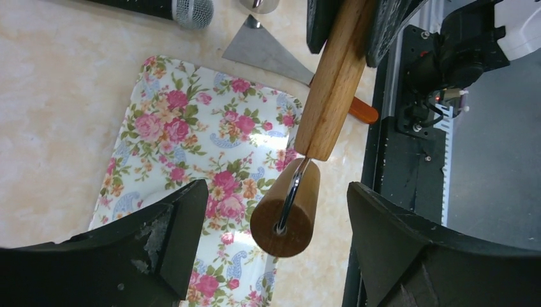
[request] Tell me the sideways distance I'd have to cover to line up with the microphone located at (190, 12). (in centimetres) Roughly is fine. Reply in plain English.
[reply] 10 cm to the left, approximately.
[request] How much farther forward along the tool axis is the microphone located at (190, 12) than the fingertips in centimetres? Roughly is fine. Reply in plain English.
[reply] 26 cm from the fingertips.
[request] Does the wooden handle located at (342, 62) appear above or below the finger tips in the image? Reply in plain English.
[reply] The wooden handle located at (342, 62) appears above the finger tips in the image.
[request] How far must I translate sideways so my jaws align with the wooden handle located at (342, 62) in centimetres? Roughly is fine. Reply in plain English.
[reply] Roughly 4 cm to the right.
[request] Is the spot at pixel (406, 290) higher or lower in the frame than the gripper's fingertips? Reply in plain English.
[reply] The spot at pixel (406, 290) is lower in the frame.
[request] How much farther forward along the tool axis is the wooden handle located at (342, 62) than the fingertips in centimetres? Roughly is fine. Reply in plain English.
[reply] The wooden handle located at (342, 62): 5 cm.
